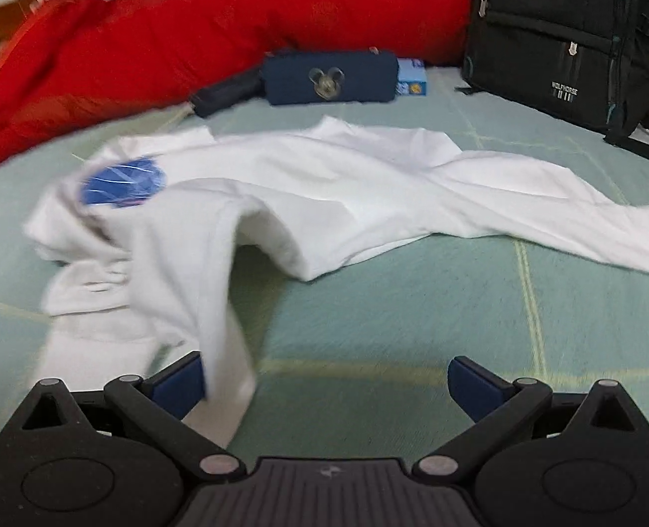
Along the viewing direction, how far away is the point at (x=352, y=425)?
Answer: approximately 162 millimeters
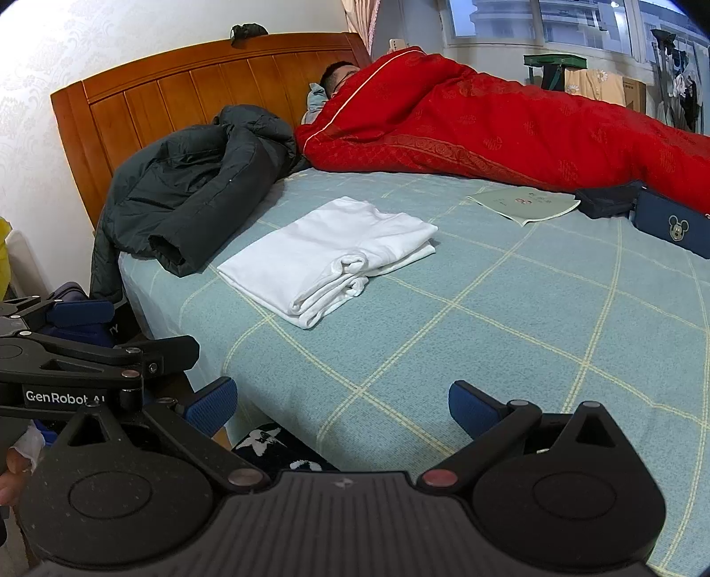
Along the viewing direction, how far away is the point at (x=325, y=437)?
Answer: approximately 271 millimeters
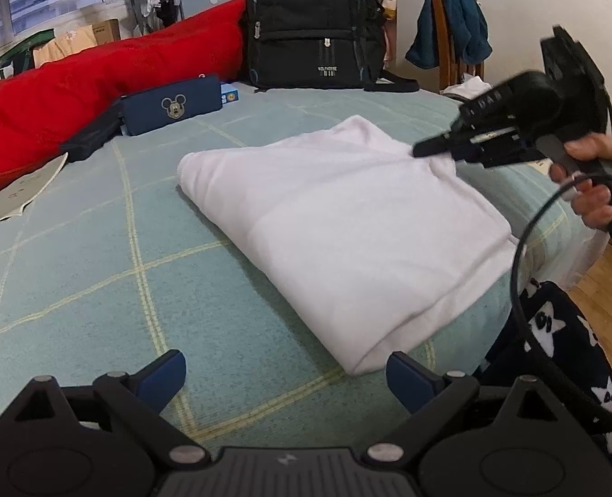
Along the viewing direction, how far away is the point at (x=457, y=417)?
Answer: approximately 75 millimeters
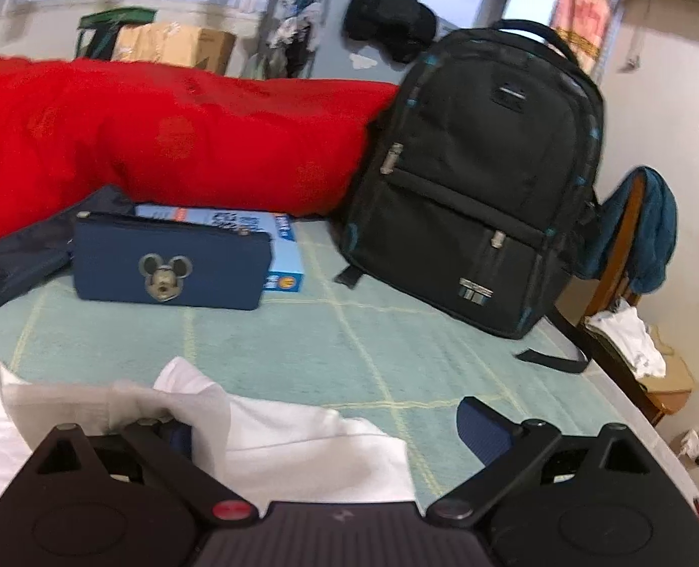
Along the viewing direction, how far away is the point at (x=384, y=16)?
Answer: approximately 1220 millimeters
